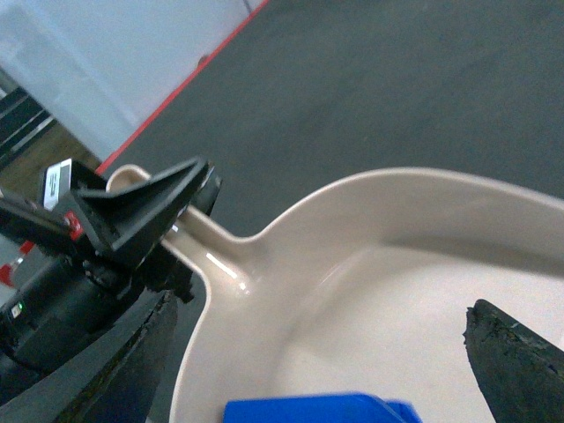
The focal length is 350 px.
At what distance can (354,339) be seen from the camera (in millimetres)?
219

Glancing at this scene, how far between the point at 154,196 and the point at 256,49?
0.876 m

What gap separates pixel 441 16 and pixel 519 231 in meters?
0.673

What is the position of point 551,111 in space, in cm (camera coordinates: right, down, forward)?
(32.6, -13.3, 43.5)

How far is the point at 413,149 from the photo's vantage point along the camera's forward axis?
0.494 m

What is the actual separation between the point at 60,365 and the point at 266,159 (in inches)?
18.61

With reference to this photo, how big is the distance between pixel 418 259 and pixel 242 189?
41.3 cm

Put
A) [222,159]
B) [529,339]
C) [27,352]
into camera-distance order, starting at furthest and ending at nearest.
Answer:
1. [222,159]
2. [27,352]
3. [529,339]

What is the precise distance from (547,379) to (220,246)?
0.566 feet

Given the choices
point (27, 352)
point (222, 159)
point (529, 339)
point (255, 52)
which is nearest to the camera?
point (529, 339)

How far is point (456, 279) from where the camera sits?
0.208 m

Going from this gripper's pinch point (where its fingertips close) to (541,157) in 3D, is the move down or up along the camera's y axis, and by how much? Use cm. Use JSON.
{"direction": "up", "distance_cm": 9.3}

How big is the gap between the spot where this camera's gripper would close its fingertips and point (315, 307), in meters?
0.139

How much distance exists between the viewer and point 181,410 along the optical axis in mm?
170

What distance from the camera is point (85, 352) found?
75 millimetres

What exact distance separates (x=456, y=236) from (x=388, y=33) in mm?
669

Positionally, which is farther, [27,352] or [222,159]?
[222,159]

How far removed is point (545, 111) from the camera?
1.441ft

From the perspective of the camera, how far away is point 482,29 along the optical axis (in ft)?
1.983

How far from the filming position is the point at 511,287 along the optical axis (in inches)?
7.58

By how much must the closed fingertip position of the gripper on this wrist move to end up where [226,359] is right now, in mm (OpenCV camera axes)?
(-44, 57, 99)

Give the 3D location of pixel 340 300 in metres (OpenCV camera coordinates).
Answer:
(0.035, 0.054, 0.234)

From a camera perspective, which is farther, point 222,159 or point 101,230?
point 222,159

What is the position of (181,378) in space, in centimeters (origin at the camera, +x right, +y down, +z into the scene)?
(-5.3, 8.0, 17.6)

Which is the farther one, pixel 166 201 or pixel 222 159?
pixel 222 159

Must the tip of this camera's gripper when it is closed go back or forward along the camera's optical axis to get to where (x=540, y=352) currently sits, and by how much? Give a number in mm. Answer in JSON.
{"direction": "back", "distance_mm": 27}

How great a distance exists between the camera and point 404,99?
57.2cm
